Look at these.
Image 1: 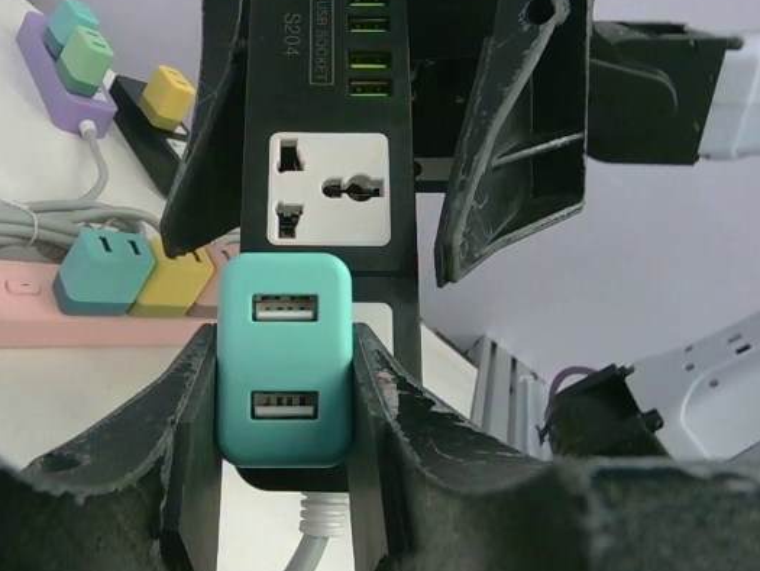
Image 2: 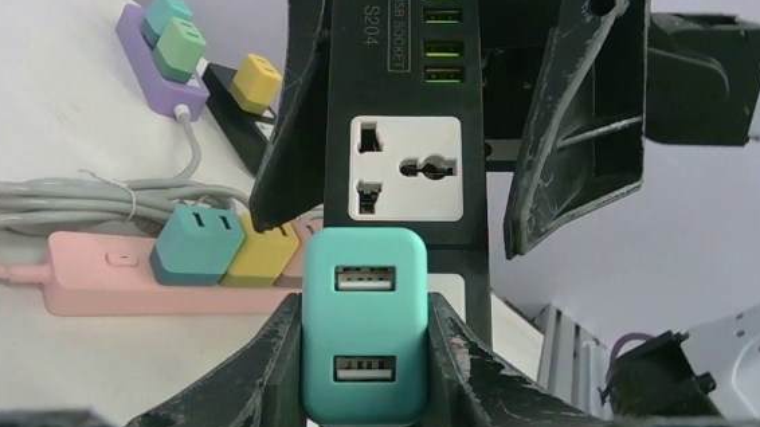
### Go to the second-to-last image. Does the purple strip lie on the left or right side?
left

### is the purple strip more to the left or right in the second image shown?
left

